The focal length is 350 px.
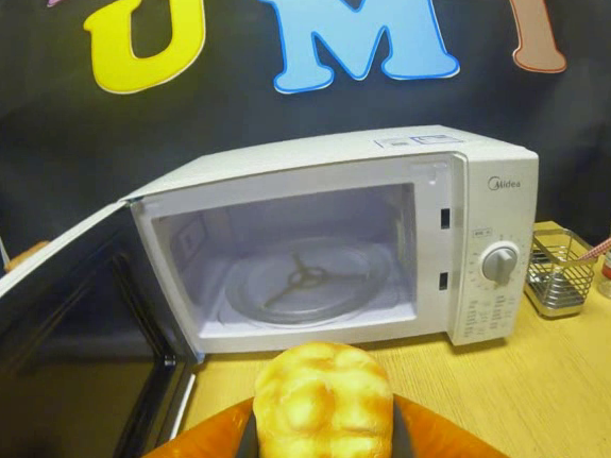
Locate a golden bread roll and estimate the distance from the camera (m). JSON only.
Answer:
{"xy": [323, 417], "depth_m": 0.107}

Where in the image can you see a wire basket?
(559,273)

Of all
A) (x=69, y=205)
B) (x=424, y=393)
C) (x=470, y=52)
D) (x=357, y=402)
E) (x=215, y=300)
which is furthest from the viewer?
(x=69, y=205)

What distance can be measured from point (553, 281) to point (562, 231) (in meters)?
0.09

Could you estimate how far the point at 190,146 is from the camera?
2.138 feet

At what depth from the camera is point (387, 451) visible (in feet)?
0.32

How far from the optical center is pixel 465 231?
0.932 ft

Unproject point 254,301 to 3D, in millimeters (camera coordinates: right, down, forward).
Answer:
(-66, 104, 429)

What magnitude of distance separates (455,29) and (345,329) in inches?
24.78

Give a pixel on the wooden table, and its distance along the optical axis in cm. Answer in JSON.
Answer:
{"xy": [593, 401], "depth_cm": 21.5}

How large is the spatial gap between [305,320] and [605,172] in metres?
0.71

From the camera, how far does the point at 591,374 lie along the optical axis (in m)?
0.25

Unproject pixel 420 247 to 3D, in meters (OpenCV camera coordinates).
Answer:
(0.108, 0.018, 0.315)

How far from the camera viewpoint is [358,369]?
13.4 centimetres

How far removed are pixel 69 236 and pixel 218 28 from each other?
0.56 meters

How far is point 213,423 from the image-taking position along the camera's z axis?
0.352 ft

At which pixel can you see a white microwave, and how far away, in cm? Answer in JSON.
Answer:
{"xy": [487, 231], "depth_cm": 28.1}

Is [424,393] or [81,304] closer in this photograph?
[81,304]

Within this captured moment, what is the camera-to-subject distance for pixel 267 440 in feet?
0.34

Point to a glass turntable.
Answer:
[301,278]

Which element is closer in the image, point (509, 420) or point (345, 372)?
point (345, 372)

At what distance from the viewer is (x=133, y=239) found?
30.7 centimetres
